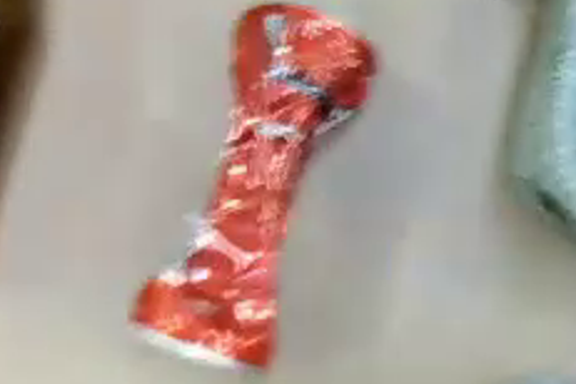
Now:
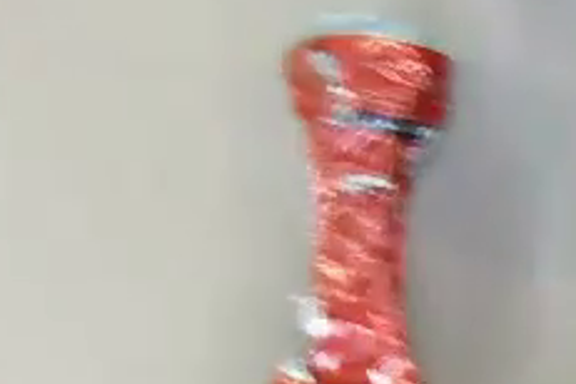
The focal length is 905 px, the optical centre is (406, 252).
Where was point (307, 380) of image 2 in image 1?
[181, 286]
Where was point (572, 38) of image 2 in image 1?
[483, 73]
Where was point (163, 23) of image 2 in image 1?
out of view
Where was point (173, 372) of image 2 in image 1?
[62, 265]
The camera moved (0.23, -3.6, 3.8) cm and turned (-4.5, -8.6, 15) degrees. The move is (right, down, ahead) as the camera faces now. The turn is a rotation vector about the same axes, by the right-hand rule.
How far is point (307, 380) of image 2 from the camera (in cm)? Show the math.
Same point in image 1: (181, 286)
Lens distortion: small
Without the rotation = (181, 286) rotated by (4.5, 8.6, -15) degrees = (327, 254)
Disparity in y = 254 - 380 = -126 px
Pixels from centre = 254 - 252 = 2 px
Depth = (focal length * move down - pixels from centre * move ahead) / disparity = (905 * (-3.6) - 2 * 3.8) / (-126) = (-3258 - 7.6) / (-126) = -3265.6 / (-126) = 25.9 cm
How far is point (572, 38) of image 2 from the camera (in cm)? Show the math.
Same point in image 1: (483, 73)
Lens distortion: too large to triangulate
Estimated depth ~ 28.8 cm
